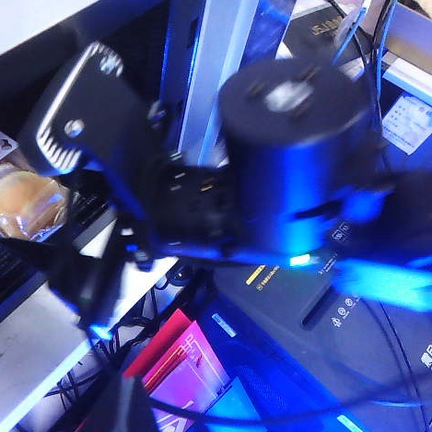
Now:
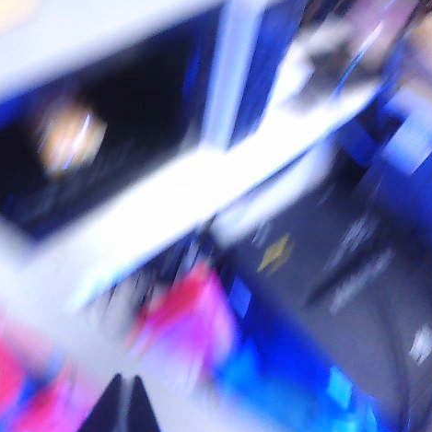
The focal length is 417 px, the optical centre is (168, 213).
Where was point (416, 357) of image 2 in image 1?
[428, 364]
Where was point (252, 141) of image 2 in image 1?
hidden
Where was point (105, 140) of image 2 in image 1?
hidden
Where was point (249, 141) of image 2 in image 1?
hidden
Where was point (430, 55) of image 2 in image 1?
[429, 17]
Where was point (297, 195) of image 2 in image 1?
hidden
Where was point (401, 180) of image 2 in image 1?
[394, 165]
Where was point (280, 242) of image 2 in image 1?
hidden
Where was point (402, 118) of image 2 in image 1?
[398, 94]
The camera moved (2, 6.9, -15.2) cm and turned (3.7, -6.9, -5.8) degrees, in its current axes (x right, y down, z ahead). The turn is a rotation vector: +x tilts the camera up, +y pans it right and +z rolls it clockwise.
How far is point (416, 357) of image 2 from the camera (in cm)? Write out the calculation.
Match in image 1: (428, 364)
Lens distortion: small
With the camera's turn undone = (428, 364) rotated by (-3.7, 6.9, 5.8) degrees = (492, 442)
Shift in y = 442 − 357 = 85 px
Pixels from centre = 442 − 213 = 229 px
Depth = (focal length × move down − pixels from centre × move ahead) ÷ shift = (417 × 6.9 − 229 × (-15.2)) ÷ 85 = (2877.3 − (-3480.8)) ÷ 85 = 6358.1 ÷ 85 = 74.8 cm
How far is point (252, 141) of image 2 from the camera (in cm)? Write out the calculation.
Match in image 1: hidden, so can't triangulate
Depth by eye ≈ 62.6 cm
